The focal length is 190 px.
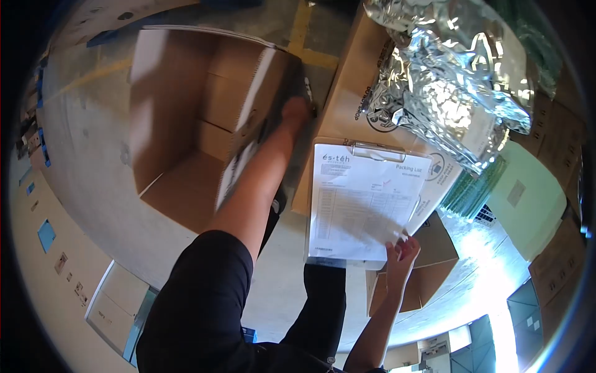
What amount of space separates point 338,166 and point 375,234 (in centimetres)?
19.0

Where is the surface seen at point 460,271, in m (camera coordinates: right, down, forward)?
(1.432, 0.747, 1.144)

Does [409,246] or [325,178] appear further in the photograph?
[409,246]

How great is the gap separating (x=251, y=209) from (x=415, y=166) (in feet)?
0.923

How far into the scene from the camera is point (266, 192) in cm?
29.2

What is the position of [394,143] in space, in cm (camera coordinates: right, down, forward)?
(15.2, -7.3, 28.1)

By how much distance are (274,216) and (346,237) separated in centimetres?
40.5

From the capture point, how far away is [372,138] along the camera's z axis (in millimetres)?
286

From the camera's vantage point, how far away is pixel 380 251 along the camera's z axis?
0.431 m

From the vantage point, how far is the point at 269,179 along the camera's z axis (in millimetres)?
297

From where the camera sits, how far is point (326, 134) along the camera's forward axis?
30.3cm

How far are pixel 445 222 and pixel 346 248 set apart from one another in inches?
33.87

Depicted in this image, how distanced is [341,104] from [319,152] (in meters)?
0.087

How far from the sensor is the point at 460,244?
0.992 meters

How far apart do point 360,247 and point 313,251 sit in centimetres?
11.6

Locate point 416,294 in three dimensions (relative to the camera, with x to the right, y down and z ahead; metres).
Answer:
(0.665, 0.618, 0.834)

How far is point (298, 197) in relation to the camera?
1.234 ft

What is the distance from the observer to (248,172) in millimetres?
299

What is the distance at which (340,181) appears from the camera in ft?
1.110
